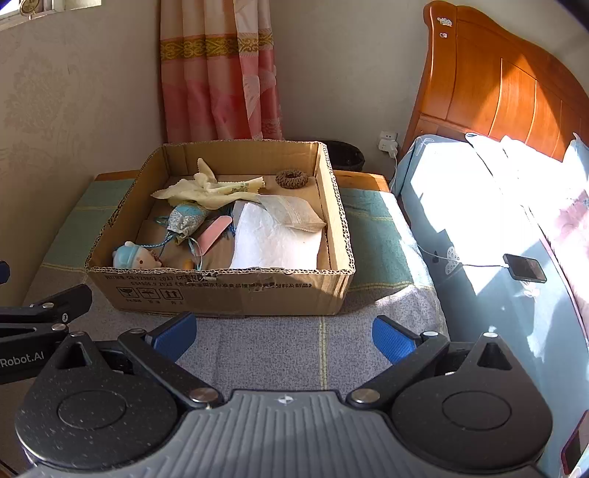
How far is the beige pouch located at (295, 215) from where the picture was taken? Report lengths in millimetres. 311 millimetres
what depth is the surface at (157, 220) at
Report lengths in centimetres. 33.4 centimetres
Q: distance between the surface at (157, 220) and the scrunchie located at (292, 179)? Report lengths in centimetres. 19.8 centimetres
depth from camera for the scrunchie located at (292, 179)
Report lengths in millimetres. 388 millimetres
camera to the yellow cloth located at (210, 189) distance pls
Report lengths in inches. 13.4 inches
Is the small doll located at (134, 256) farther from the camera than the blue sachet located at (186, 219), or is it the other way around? The blue sachet
